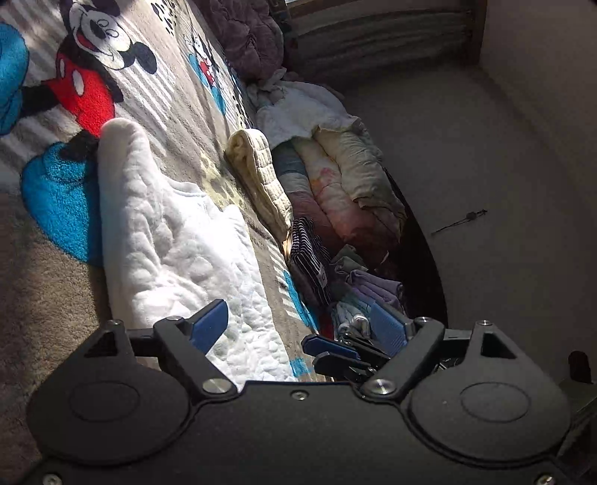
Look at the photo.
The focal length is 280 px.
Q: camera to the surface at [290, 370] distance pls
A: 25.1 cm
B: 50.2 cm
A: A
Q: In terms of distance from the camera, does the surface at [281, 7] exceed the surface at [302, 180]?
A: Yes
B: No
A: A
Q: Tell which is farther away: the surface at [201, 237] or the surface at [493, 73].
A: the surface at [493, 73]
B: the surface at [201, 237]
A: A
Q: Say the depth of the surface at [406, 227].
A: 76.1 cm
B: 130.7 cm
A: B
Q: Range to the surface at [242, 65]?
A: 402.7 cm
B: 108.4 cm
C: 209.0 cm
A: B
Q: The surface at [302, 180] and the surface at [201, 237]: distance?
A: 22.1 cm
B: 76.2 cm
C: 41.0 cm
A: B
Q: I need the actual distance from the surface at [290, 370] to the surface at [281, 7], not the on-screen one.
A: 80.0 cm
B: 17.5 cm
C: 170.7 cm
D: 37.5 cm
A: C
